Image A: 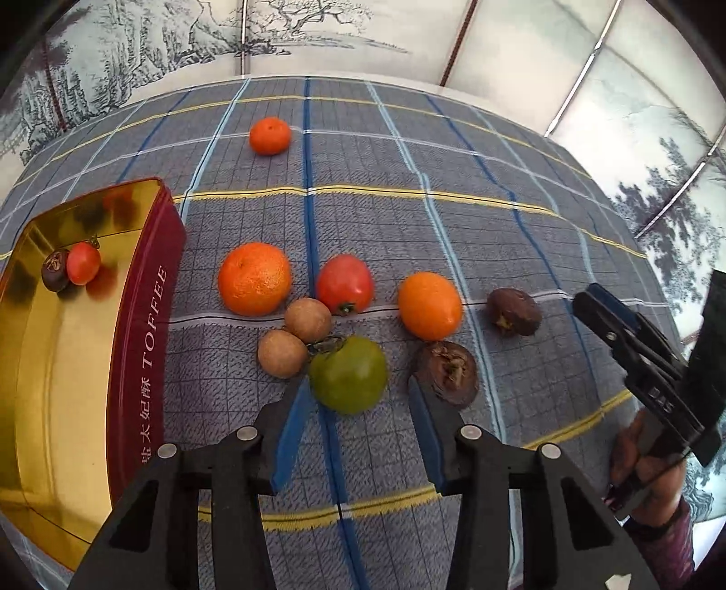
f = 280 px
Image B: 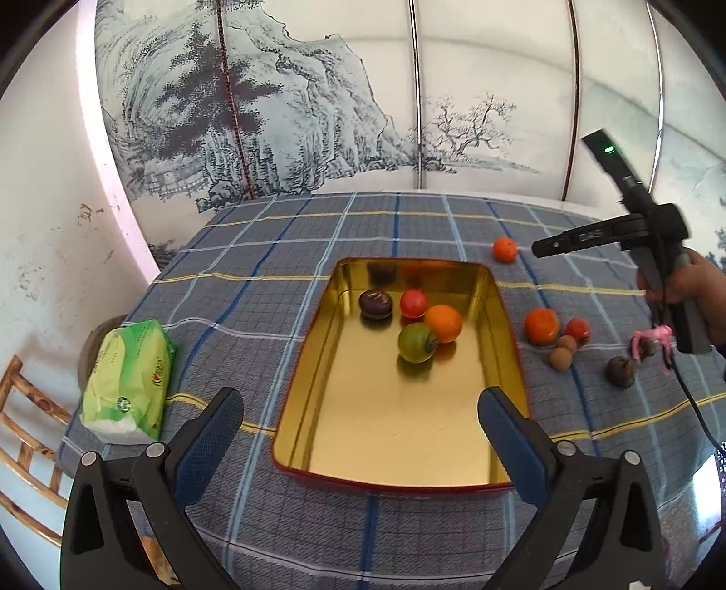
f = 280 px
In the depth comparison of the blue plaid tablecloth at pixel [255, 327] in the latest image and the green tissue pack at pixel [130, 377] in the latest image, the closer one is the green tissue pack.
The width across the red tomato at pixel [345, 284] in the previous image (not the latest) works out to 31 mm.
